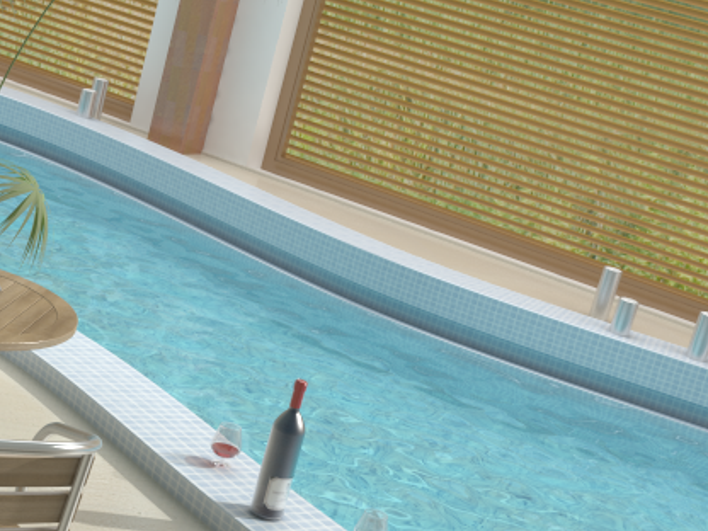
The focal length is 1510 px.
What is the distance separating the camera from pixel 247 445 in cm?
609

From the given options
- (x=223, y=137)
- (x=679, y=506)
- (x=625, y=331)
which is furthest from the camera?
(x=223, y=137)

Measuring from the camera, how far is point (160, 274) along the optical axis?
8.36m

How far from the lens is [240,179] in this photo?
34.2ft

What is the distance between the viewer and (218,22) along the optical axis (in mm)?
10619

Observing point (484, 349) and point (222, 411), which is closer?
point (222, 411)

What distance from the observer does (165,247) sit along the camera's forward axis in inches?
355

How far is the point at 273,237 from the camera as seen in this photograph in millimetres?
9235

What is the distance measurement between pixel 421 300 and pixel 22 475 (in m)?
5.77

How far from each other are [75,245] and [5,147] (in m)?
2.48

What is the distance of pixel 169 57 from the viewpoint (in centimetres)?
1071

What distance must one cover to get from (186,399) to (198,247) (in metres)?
2.89

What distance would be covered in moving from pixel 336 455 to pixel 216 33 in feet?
16.7

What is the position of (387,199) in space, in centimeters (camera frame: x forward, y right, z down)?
(1062, 23, -46)

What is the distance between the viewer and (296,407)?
176 inches

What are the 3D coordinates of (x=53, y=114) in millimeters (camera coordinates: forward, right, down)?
(10521, -2106, -1055)

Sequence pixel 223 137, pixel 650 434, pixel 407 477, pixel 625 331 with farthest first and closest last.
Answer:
1. pixel 223 137
2. pixel 625 331
3. pixel 650 434
4. pixel 407 477

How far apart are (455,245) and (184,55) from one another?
2373 mm

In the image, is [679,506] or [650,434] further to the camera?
[650,434]

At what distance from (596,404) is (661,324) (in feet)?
4.68

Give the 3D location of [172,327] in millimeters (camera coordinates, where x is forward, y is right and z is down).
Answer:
(7424, -897, 307)

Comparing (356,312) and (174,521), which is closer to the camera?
(174,521)

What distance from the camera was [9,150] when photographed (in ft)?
34.7
